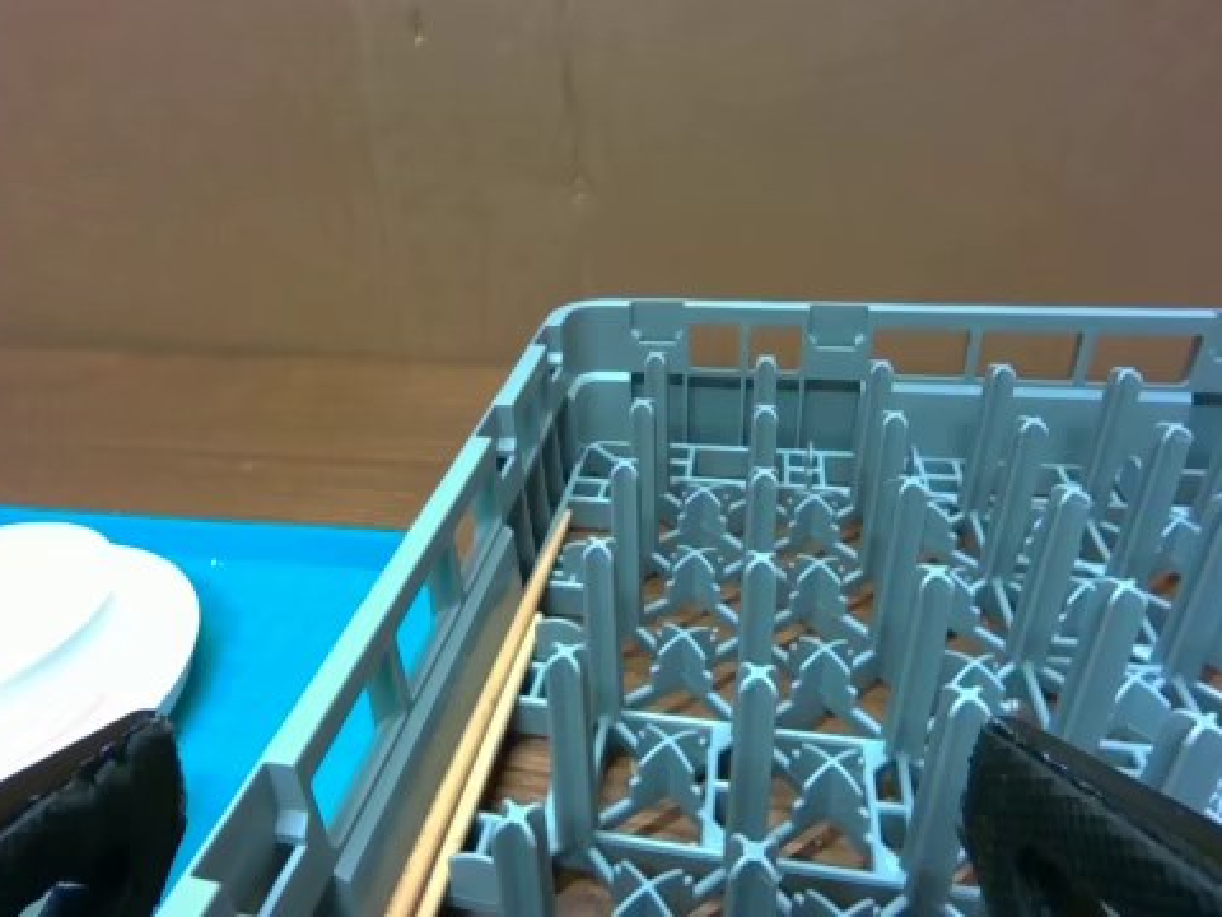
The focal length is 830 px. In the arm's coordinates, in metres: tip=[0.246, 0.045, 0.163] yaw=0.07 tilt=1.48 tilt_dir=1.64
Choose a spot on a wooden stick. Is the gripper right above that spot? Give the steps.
Wooden stick: pixel (444, 829)
Going straight down, the gripper lands: below the picture
Offset right in the picture ≈ -0.047 m
Offset up in the picture ≈ 0.100 m
Picture right, in the arm's axes = (cos(yaw), sin(yaw)) = (cos(0.07), sin(0.07)) = (0.998, 0.070)
Picture up, in the arm's axes = (-sin(yaw), cos(yaw)) = (-0.070, 0.998)
Move = offset right * picture right + offset up * picture up = -0.047 * (0.998, 0.070) + 0.100 * (-0.070, 0.998) = (-0.054, 0.097) m
Goal = tip + move = (0.246, 0.045) + (-0.054, 0.097) = (0.192, 0.142) m
Distance to move = sqrt((-0.054)^2 + 0.097^2) = 0.111 m
Lined up (within 0.02 m)? 0.111 >= 0.02, so no
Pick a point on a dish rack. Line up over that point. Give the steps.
Dish rack: pixel (915, 538)
Going straight down, the gripper lands: below the picture
Offset right in the picture ≈ 0.119 m
Offset up in the picture ≈ 0.180 m
Picture right, in the arm's axes = (cos(yaw), sin(yaw)) = (cos(0.07), sin(0.07)) = (0.998, 0.070)
Picture up, in the arm's axes = (-sin(yaw), cos(yaw)) = (-0.070, 0.998)
Move = offset right * picture right + offset up * picture up = 0.119 * (0.998, 0.070) + 0.180 * (-0.070, 0.998) = (0.106, 0.188) m
Goal = tip + move = (0.246, 0.045) + (0.106, 0.188) = (0.352, 0.233) m
Distance to move = sqrt(0.106^2 + 0.188^2) = 0.216 m
Lined up before moving (within 0.02 m)? 0.216 >= 0.02, so no
